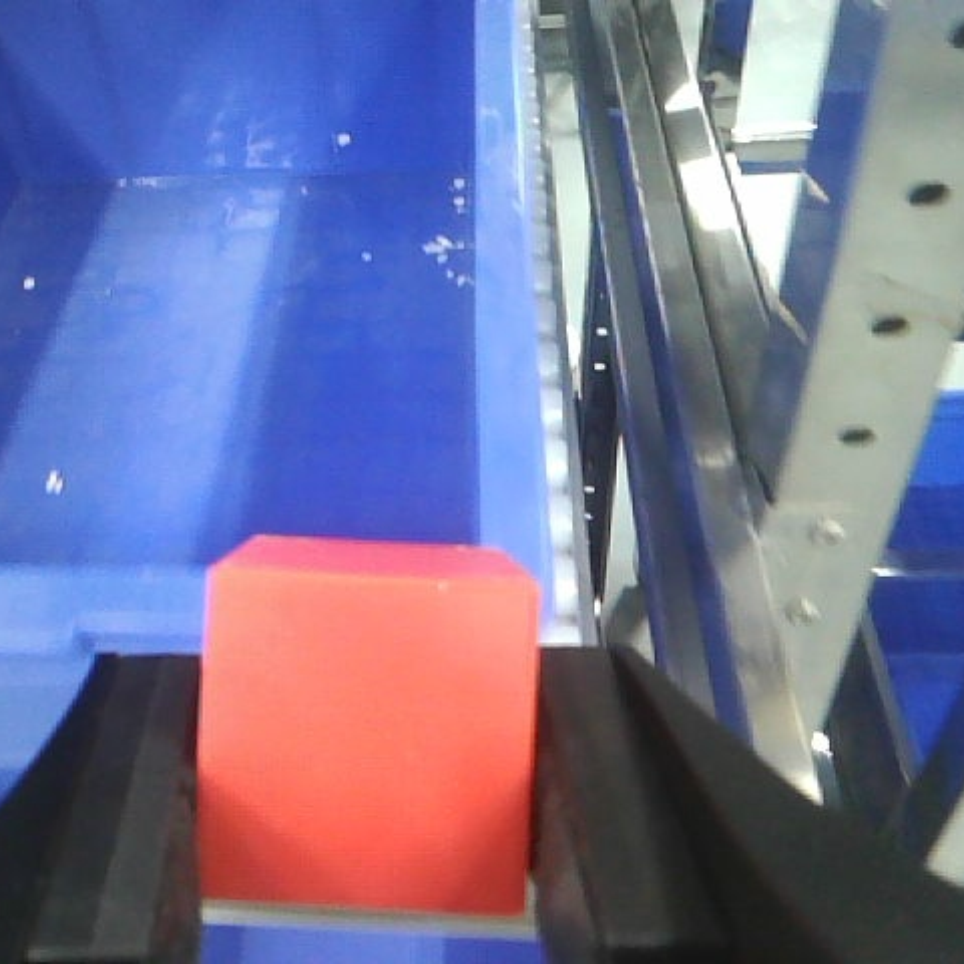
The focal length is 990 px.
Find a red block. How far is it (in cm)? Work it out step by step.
Pixel: (368, 667)
Edge pixels: (202, 716), (532, 734)
Size in pixels = sqrt((532 - 202)^2 + (734 - 716)^2) = 330 px
Actual size ≈ 3.3 cm
Distance = focal length * actual size / size in pixels = 990 * 3.3 / 330 = 9.9 cm
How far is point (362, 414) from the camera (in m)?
0.526
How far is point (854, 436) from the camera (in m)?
0.382
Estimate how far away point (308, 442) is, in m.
0.516
